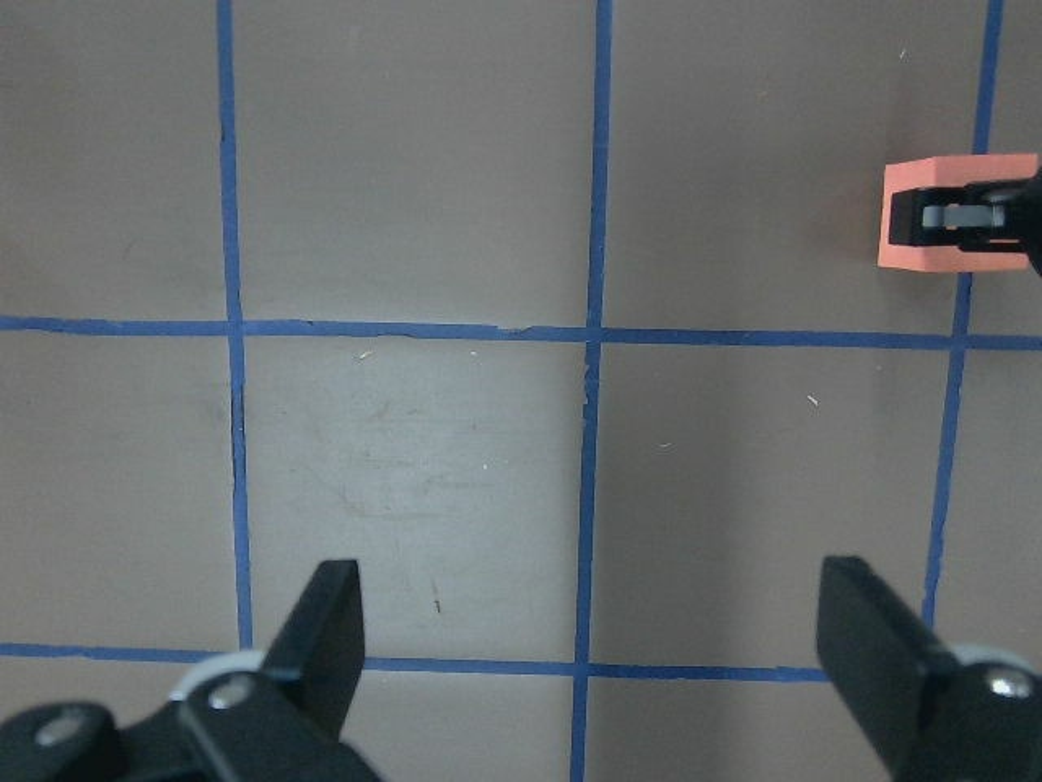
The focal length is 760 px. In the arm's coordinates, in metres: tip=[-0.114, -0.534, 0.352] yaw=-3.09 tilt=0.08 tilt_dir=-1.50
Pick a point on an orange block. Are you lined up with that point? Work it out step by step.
Orange block: pixel (956, 170)
Going straight down, the gripper lands at: (565, 379)
Error right in the picture ≈ 0.219 m
Error up in the picture ≈ 0.122 m
Picture right, in the arm's axes = (cos(yaw), sin(yaw)) = (cos(-3.09), sin(-3.09)) = (-0.999, -0.052)
Picture up, in the arm's axes = (-sin(yaw), cos(yaw)) = (0.052, -0.999)
Move = error right × picture right + error up × picture up = 0.219 × (-0.999, -0.052) + 0.122 × (0.052, -0.999) = (-0.212, -0.133) m
Goal = tip + move = (-0.114, -0.534) + (-0.212, -0.133) = (-0.326, -0.667) m
Distance to move = √((-0.212)² + (-0.133)²) = 0.250 m
Lined up (within 0.02 m)? 0.250 ≥ 0.02, so no
